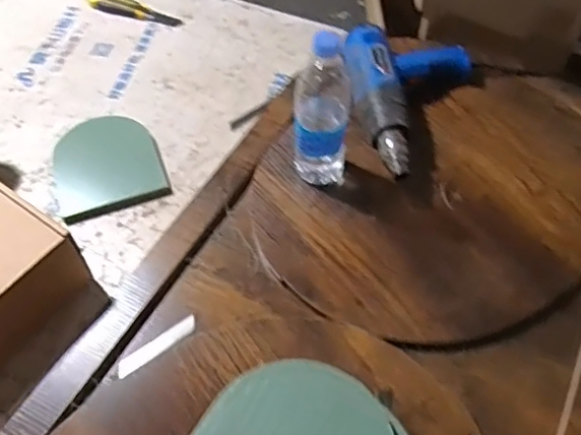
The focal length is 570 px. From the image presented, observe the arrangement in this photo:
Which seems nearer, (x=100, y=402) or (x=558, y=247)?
(x=100, y=402)

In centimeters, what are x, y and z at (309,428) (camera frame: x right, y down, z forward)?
(1.3, 15.0, 40.9)

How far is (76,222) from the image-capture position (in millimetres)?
798

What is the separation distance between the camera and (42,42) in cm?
103.0

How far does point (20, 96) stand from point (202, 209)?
1.385 ft

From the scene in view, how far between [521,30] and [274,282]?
2.346 ft

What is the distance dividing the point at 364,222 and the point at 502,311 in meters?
0.200

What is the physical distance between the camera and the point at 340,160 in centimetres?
78.5

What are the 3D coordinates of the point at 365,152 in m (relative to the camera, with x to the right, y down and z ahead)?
(0.106, -0.092, 0.817)

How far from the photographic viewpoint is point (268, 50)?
3.323 feet

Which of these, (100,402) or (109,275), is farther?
(109,275)

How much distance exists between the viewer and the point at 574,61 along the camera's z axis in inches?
71.38

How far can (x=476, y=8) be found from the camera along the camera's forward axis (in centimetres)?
103.9

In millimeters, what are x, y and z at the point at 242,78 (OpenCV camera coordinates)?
(-81, -232, 957)

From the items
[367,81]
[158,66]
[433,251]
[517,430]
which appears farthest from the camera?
[158,66]

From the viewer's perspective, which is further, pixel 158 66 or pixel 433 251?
pixel 158 66

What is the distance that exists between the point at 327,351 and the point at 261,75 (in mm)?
506

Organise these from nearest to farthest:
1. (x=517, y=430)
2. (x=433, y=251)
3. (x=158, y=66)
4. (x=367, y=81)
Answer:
(x=517, y=430) < (x=433, y=251) < (x=367, y=81) < (x=158, y=66)

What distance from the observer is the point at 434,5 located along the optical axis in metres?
1.041

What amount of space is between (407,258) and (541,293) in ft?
0.527

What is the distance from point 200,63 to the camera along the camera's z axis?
0.988 meters

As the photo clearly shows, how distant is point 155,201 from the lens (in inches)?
31.96

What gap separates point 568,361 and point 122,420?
495 millimetres
